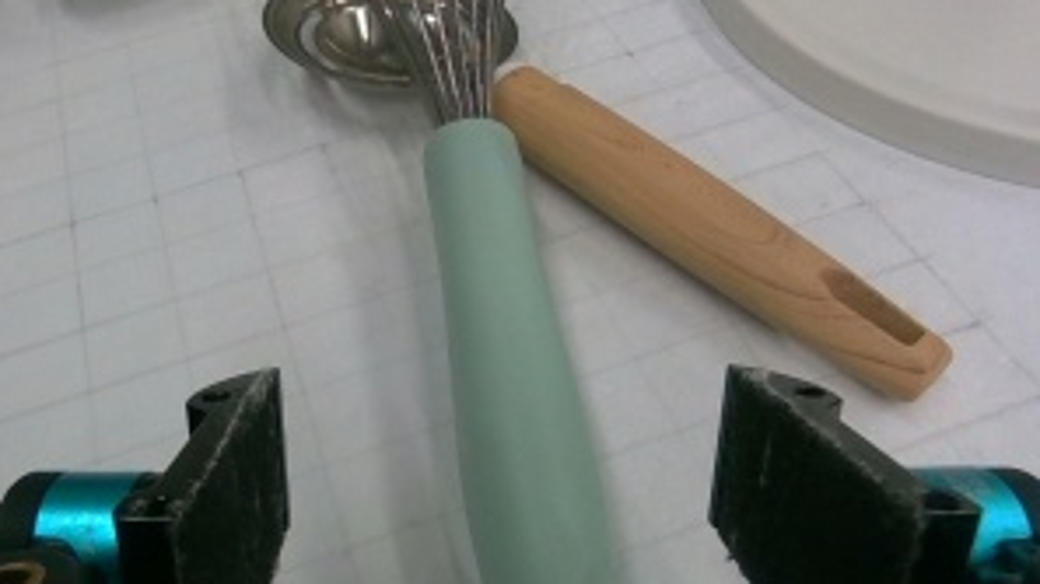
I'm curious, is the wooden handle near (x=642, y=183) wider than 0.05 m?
no

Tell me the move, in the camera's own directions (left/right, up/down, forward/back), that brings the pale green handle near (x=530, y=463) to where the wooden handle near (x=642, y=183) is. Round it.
right 0.03 m; up 0.06 m; forward 0.04 m

